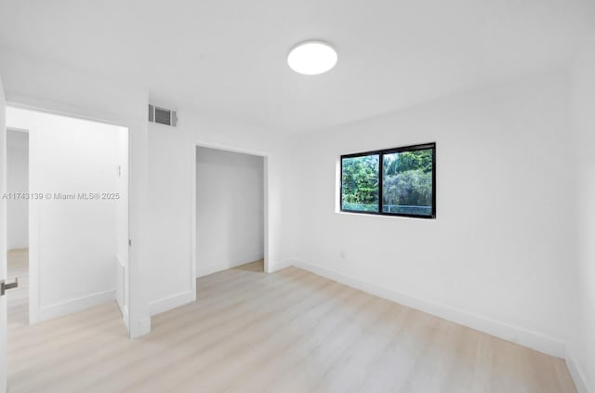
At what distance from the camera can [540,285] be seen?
2.00 m

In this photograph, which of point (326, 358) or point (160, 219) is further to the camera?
point (160, 219)

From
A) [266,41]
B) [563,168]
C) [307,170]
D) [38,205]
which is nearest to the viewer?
[266,41]

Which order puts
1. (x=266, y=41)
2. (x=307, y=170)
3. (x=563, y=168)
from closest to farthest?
(x=266, y=41), (x=563, y=168), (x=307, y=170)

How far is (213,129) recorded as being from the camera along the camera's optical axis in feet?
10.1

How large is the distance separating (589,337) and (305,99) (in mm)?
2984

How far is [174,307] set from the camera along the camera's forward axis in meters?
2.71

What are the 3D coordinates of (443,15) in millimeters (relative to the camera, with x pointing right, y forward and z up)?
(871, 1339, 1078)

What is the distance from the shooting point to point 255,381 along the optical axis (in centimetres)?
167

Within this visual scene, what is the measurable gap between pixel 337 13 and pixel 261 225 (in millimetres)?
3985

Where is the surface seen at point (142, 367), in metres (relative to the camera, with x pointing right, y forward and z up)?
(-1.23, 1.79, -1.36)

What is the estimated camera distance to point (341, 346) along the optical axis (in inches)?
81.4

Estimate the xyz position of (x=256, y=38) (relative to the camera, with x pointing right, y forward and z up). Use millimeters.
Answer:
(-286, 1557, 1093)

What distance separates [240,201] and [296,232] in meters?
1.25

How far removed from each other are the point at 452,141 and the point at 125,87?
3.40 m

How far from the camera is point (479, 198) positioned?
2.31 metres

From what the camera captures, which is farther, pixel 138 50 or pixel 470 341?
pixel 470 341

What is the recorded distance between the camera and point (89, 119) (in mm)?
1973

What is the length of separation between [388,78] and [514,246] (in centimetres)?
198

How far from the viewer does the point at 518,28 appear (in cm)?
144

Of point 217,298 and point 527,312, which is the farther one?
point 217,298

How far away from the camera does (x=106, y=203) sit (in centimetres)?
291

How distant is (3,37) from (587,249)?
169 inches
